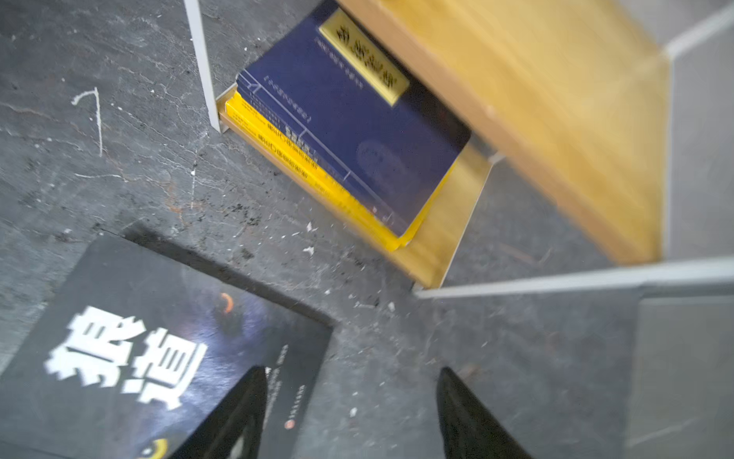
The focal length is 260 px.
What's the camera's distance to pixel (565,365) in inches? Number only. 15.4
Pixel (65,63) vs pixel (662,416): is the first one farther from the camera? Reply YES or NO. NO.
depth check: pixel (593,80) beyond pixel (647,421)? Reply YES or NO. NO.
